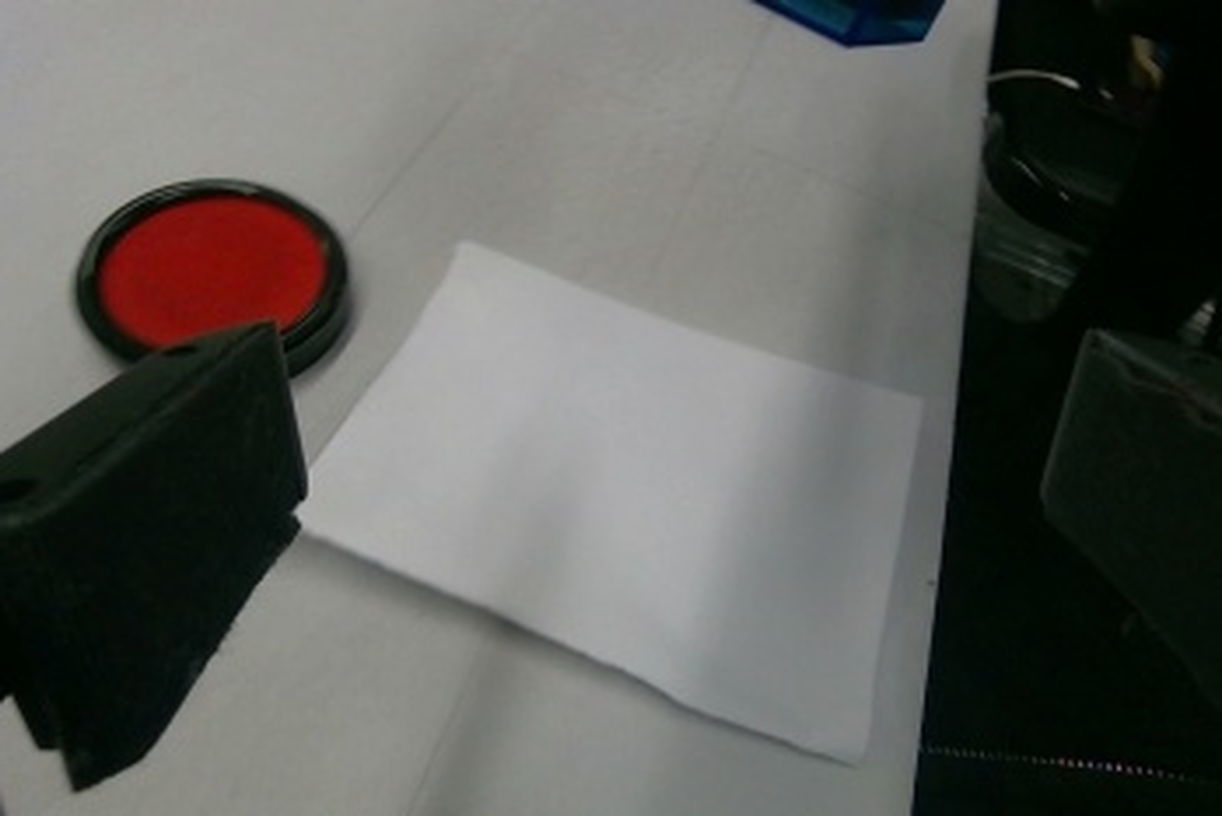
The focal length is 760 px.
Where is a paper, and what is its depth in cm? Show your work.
Pixel: (603, 471)
Opposite edges: (363, 401), (892, 584)
Apparent size = sqrt((892 - 363)^2 + (584 - 401)^2) = 560 px
Physical size: about 15.2 cm
Depth = focal length * physical size / apparent size = 760 * 15.2 / 560 = 20.6 cm
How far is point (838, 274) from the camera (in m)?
0.268
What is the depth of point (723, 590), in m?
0.197
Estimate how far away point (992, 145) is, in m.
0.810
